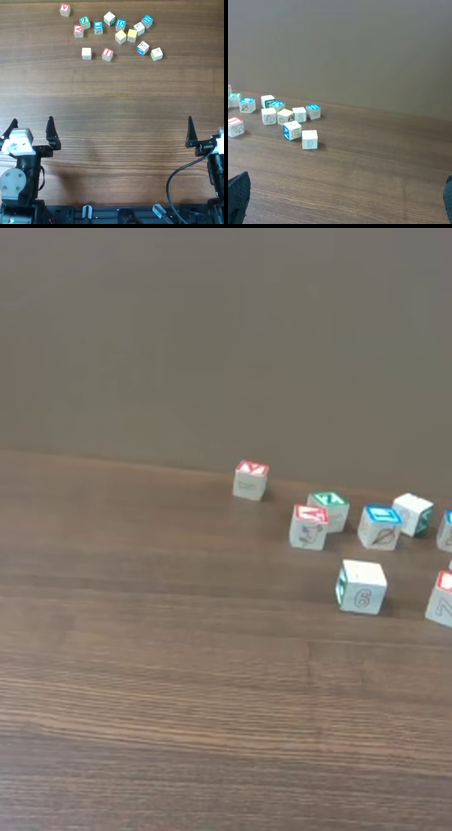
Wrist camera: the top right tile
Left or right of the claw is the cubes at pixel column 268, row 115? left
How much farther forward along the gripper's pointing direction is the cubes at pixel column 268, row 115 than the fingertips? Measure in centimetres. 36.0
